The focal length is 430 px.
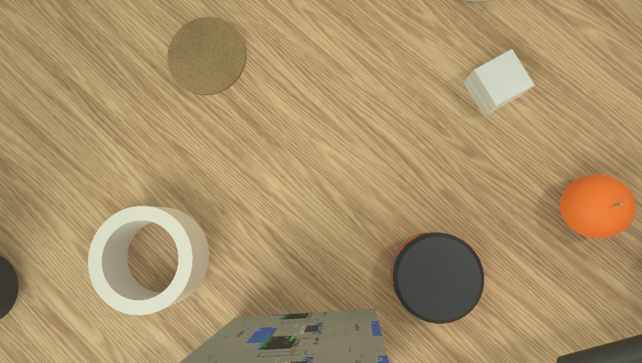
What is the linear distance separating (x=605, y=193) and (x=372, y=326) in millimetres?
236

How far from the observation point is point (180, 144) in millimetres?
474

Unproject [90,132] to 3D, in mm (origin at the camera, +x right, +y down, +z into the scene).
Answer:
(-256, -54, 482)

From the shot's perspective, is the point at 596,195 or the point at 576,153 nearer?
the point at 596,195

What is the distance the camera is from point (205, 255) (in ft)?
1.47

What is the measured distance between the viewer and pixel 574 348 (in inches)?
16.74

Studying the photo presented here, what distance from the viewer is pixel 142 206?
1.380 ft

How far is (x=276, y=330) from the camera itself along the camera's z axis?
14.89 inches

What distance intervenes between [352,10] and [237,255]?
0.960ft

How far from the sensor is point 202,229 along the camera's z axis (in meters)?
0.46

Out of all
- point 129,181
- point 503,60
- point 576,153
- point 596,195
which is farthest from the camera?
point 129,181

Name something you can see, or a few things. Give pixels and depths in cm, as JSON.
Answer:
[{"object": "coaster", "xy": [207, 56], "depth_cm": 47.6}, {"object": "block", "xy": [498, 82], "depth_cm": 41.3}, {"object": "can", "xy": [437, 277], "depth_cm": 40.7}]

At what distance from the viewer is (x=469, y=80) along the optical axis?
0.44m

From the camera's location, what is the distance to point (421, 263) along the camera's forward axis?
409 mm

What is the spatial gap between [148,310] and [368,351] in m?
0.23

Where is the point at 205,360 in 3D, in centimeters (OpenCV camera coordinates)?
(-8.1, 12.6, 30.6)

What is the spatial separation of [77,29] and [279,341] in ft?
1.36

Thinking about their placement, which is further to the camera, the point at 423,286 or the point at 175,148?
the point at 175,148
